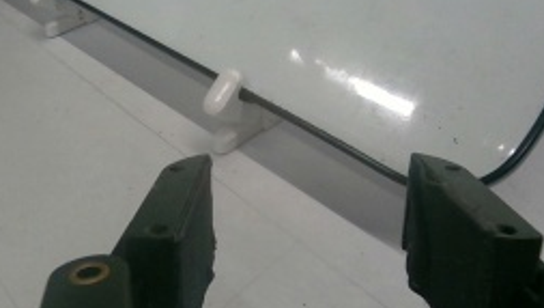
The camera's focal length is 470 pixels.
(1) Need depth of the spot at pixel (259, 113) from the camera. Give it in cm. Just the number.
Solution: 22.4
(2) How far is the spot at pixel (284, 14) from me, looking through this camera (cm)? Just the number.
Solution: 20.6
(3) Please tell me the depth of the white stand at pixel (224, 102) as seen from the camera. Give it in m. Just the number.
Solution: 0.203
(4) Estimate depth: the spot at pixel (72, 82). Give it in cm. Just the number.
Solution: 27.2
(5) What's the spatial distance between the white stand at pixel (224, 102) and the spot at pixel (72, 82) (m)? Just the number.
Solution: 0.120
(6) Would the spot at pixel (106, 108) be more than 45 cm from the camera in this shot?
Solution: no
